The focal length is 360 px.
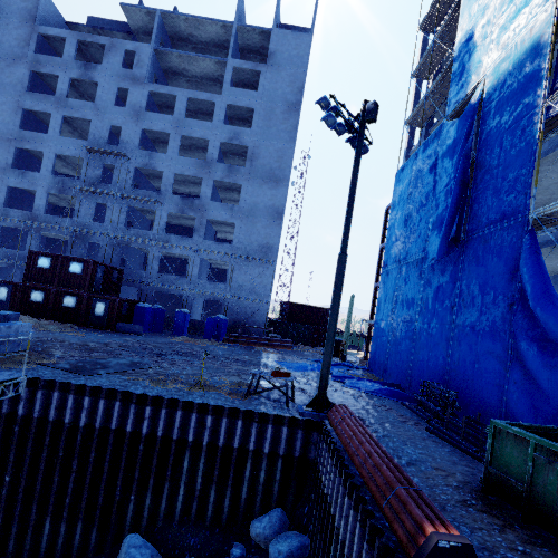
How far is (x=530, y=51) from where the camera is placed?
14206 mm

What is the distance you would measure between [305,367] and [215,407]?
1258cm

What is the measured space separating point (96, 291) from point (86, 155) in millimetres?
16083

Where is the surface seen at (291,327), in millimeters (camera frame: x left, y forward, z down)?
(-1509, 42121, 5852)

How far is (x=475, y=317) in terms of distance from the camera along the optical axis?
47.4 feet

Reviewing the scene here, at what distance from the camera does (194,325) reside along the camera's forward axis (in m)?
35.1

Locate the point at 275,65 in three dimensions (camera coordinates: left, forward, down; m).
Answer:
(0.42, 38.05, -21.89)

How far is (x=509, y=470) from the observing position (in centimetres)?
721

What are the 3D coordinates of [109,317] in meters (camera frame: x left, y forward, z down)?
(12.95, 27.17, 3.01)

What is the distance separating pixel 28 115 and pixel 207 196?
21.0 metres

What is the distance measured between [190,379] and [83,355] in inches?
227

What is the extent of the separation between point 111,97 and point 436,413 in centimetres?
4049

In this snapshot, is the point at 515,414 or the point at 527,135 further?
the point at 527,135

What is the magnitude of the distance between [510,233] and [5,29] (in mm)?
49590

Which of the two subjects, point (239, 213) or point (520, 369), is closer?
point (520, 369)

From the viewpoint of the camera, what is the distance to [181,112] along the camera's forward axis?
3724 centimetres

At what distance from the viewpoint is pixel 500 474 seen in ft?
24.0

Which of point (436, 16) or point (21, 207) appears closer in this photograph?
point (436, 16)

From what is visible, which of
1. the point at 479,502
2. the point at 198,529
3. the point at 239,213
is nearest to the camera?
the point at 479,502

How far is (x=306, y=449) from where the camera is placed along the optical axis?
1151 cm

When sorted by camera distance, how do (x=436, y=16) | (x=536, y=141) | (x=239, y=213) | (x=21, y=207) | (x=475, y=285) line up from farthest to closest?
(x=21, y=207) → (x=239, y=213) → (x=436, y=16) → (x=475, y=285) → (x=536, y=141)

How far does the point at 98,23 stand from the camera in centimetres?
4641

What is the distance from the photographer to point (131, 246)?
3574 centimetres
